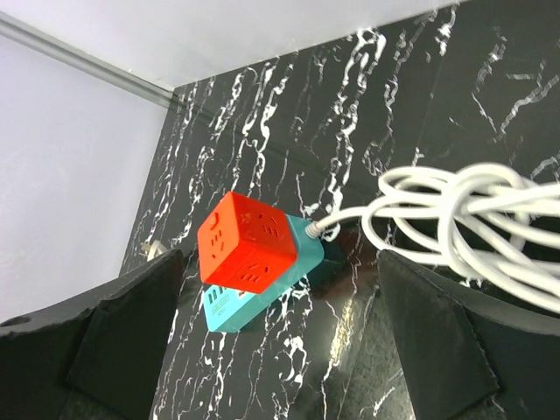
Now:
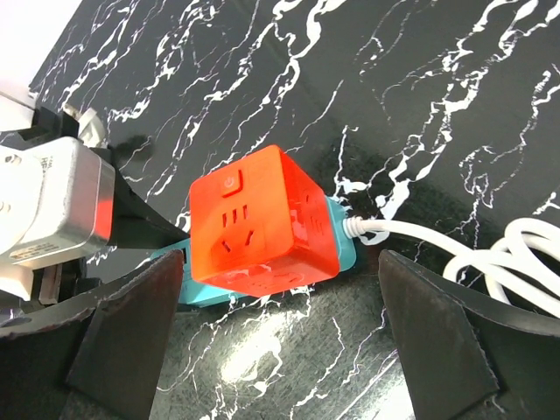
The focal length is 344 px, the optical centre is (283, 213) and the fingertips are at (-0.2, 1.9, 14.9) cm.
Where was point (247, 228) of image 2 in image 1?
[221, 241]
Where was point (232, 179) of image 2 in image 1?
[213, 218]
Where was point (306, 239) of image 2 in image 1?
[253, 235]
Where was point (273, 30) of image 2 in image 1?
[245, 143]
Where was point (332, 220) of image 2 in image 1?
[291, 228]
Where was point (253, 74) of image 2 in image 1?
[241, 174]
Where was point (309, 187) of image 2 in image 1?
[264, 210]
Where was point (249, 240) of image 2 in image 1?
[222, 247]
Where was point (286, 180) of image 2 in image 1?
[236, 206]
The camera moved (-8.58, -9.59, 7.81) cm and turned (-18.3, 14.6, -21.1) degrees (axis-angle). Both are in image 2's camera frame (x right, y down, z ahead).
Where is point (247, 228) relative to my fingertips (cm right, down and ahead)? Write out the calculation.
Same point in image 1: (221, 241)
Lens distortion: small
Corrected for the turn = (221, 241) rotated by (18.3, -14.6, 21.1) degrees = (136, 84)
Disparity in y = 84 − 228 = -144 px
Pixels from centre = 84 − 213 = -129 px
Depth = (focal length × move down − pixels from centre × move ahead) / disparity = (344 × (-9.59) − (-129) × 7.81) / (-144) = (-3298.96 − (-1007.49)) / (-144) = -2291.47 / (-144) = 15.9 cm
Right of the camera = (x − centre x) × depth / focal length = (247 − 283) × 15.9 / 344 = -1.7 cm
Down from the camera = (y − centre y) × depth / focal length = (228 − 213) × 15.9 / 344 = 0.7 cm
From the fingertips = (right, down, depth) − fingertips = (-1.7, 0.7, 15.9) − (-0.2, 1.9, 14.9) = (-1.5, -1.2, 1.0) cm
If I closed now, would that point be between the fingertips? no
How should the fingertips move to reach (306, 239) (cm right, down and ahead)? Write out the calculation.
Same point in image 1: (253, 235)
Lens distortion: small
Corrected for the turn = (253, 235) rotated by (18.3, -14.6, 21.1) degrees = (174, 92)
Disparity in y = 92 − 239 = -147 px
Pixels from centre = 92 − 213 = -121 px
Depth = (focal length × move down − pixels from centre × move ahead) / disparity = (344 × (-9.59) − (-121) × 7.81) / (-147) = (-3298.96 − (-945.01)) / (-147) = -2353.95 / (-147) = 16.0 cm
Right of the camera = (x − centre x) × depth / focal length = (306 − 283) × 16.0 / 344 = 1.1 cm
Down from the camera = (y − centre y) × depth / focal length = (239 − 213) × 16.0 / 344 = 1.2 cm
From the fingertips = (right, down, depth) − fingertips = (1.1, 1.2, 16.0) − (-0.2, 1.9, 14.9) = (1.3, -0.7, 1.1) cm
If I closed now, would that point be between the fingertips? maybe
